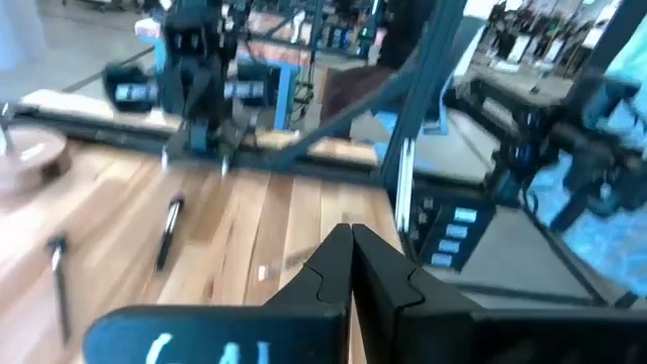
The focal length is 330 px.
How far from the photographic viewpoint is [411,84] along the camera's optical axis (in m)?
0.545

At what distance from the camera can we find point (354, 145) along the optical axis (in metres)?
0.780

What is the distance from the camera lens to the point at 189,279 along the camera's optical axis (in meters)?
0.398

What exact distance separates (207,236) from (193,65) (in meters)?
0.229

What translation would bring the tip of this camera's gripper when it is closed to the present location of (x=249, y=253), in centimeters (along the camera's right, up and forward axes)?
(-11.6, -7.4, 34.3)

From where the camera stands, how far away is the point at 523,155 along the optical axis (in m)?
0.643

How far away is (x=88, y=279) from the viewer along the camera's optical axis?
1.219ft

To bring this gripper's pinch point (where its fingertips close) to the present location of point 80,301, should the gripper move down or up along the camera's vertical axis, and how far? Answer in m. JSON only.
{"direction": "down", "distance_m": 0.106}

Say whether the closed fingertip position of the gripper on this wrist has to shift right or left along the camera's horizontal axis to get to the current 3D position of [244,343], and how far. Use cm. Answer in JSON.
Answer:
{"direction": "left", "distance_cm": 1.9}

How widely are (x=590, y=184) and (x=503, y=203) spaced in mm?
174

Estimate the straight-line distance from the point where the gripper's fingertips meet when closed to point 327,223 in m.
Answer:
0.432

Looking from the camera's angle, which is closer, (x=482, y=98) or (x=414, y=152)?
(x=414, y=152)

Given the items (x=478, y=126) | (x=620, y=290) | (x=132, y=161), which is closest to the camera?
(x=132, y=161)

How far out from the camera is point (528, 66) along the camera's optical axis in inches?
161.36

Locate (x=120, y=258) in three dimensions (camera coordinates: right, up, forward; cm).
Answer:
(-25.5, -9.0, 40.3)

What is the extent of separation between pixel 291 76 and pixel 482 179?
1.190 meters

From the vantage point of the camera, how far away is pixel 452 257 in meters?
0.745

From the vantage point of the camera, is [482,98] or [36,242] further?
[482,98]

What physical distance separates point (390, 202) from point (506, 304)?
59.93 inches

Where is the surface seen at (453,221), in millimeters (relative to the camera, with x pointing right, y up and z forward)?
(272, -77, 700)

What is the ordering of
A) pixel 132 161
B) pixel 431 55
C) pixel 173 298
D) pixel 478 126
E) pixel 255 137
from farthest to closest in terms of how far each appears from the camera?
pixel 478 126 > pixel 255 137 > pixel 132 161 > pixel 431 55 > pixel 173 298

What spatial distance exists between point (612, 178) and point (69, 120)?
973 mm

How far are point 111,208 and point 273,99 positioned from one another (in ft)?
0.940

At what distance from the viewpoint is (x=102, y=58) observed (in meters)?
2.923

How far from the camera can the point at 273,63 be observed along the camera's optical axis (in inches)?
63.69

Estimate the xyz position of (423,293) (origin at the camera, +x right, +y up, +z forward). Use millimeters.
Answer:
(19, -21, 63)
